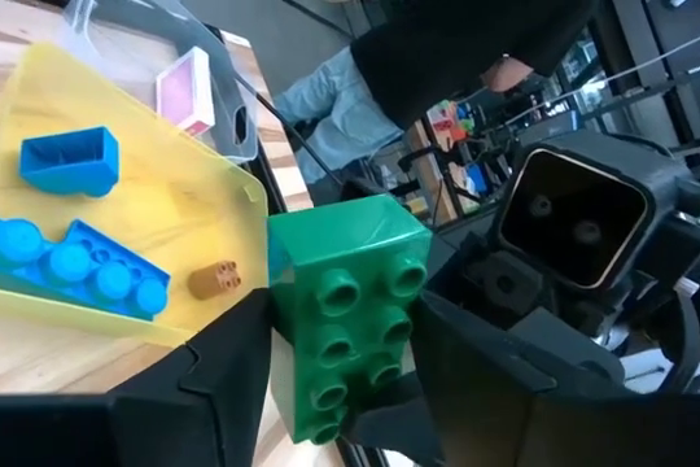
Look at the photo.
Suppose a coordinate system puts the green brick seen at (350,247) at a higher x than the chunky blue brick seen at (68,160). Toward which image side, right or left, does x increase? right
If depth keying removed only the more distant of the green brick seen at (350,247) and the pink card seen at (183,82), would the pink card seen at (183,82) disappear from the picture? yes
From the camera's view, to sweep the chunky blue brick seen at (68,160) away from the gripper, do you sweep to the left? yes
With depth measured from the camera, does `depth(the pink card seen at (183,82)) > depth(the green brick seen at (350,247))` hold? yes
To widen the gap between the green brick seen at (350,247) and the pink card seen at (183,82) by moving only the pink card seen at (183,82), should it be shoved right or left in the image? left
